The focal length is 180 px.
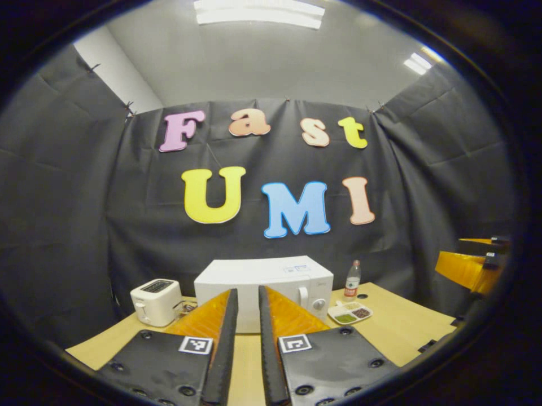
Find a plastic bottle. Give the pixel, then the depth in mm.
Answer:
(352, 279), 706 mm

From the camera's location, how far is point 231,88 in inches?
83.38

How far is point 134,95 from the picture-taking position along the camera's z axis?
4.485ft

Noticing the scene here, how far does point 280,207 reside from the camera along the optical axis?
0.947 metres

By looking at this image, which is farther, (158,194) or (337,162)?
(337,162)

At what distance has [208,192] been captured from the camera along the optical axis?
2.994ft

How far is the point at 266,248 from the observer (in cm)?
89.4

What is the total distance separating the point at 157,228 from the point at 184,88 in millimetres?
2481

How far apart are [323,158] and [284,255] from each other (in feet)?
2.282

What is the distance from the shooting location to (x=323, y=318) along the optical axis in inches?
19.25

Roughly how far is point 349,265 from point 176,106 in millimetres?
1708

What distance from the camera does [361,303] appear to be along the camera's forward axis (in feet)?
2.122

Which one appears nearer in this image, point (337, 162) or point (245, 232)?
point (245, 232)

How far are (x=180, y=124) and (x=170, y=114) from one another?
163 millimetres

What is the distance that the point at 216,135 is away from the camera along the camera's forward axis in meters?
1.019

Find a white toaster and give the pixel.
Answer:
(156, 301)

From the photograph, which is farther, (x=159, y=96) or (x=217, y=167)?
(x=159, y=96)

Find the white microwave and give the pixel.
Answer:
(264,282)

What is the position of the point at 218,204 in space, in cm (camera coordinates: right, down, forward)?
(-27.1, 1.1, 90.2)

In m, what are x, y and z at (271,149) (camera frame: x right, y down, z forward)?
(0.009, -0.359, 1.033)
